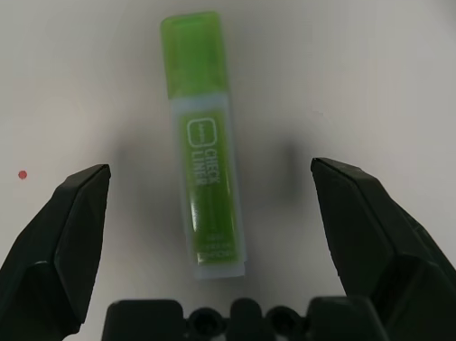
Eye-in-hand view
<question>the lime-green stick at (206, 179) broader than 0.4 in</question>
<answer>yes</answer>
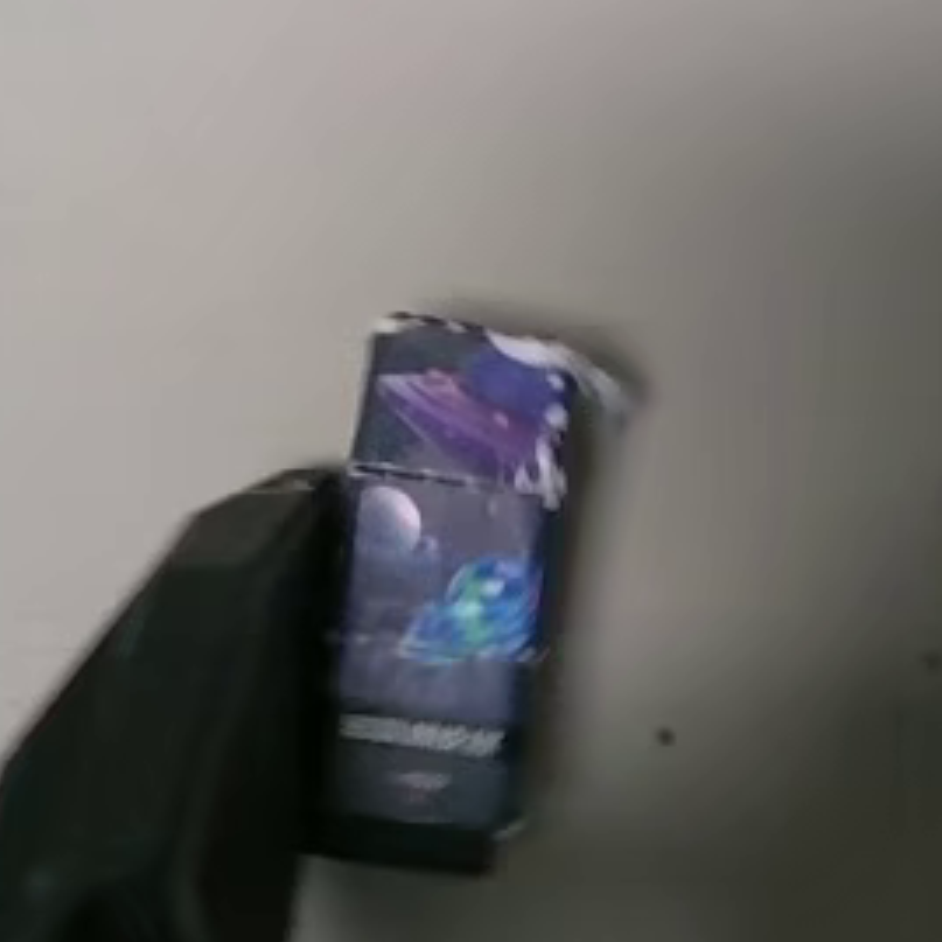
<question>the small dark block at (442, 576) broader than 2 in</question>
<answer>no</answer>
